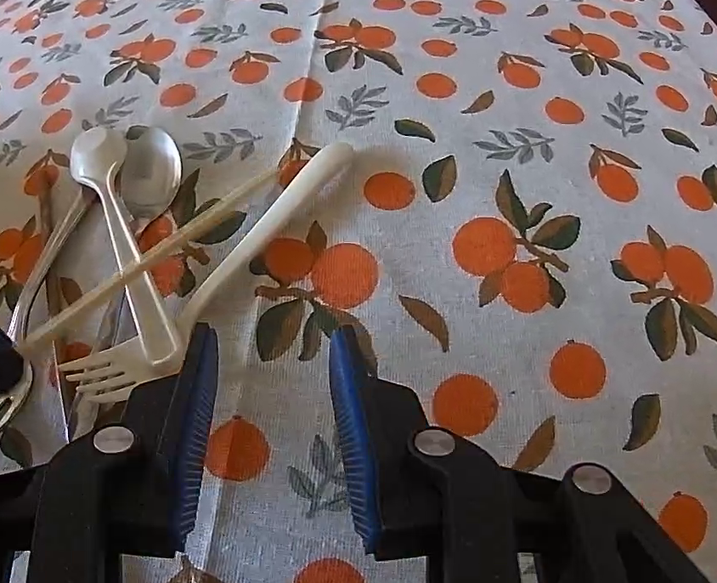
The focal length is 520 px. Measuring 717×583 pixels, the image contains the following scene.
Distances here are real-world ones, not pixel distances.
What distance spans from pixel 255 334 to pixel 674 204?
0.18m

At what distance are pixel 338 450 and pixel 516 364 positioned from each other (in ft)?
0.21

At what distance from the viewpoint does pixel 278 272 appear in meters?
0.19

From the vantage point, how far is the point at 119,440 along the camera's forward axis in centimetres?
7.6

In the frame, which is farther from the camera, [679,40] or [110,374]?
[679,40]

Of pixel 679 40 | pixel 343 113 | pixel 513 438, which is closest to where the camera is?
pixel 513 438

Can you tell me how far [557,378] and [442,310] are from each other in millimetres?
47

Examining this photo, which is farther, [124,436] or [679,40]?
[679,40]

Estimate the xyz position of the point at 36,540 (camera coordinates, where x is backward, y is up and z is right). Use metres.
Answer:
(-0.054, -0.035, -0.040)

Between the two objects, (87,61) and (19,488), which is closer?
(19,488)

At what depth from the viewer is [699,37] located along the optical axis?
275mm

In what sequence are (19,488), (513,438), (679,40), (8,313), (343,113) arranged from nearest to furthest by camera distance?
(19,488), (513,438), (8,313), (343,113), (679,40)

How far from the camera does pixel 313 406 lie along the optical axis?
163 mm

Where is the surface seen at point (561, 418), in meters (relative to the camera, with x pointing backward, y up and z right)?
(-0.157, -0.042, 0.066)

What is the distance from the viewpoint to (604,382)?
162 mm

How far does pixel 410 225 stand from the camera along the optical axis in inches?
7.88

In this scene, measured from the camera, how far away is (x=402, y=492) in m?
0.08

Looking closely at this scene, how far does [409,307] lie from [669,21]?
29.6cm

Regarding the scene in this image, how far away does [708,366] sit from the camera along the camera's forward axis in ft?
0.53

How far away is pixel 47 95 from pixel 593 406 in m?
0.33

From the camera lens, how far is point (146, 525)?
2.57 inches

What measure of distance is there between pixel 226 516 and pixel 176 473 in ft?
0.26

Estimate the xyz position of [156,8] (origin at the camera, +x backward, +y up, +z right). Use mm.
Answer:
(-318, 203, -142)
